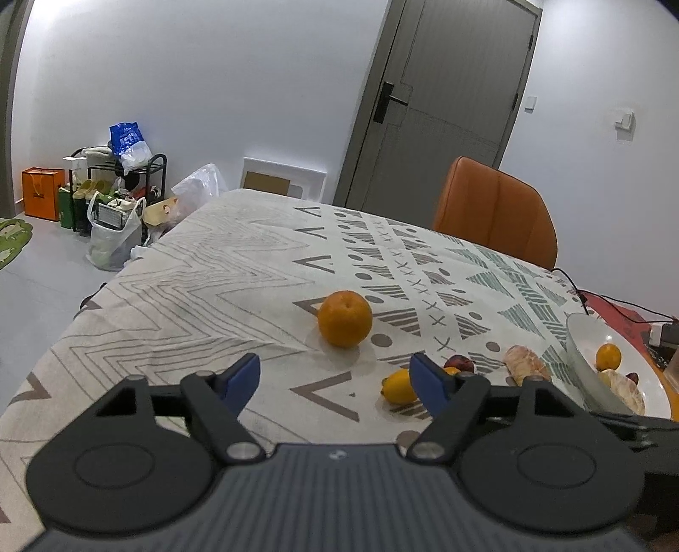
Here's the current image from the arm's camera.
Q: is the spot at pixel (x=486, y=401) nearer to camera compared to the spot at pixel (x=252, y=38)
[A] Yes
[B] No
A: A
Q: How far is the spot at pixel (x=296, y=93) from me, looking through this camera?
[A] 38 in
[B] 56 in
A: B
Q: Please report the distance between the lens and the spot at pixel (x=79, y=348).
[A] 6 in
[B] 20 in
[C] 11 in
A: A
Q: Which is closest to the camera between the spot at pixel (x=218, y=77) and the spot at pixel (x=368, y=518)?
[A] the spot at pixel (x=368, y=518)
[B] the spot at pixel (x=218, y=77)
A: A
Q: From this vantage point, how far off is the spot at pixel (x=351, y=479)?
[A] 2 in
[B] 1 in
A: A
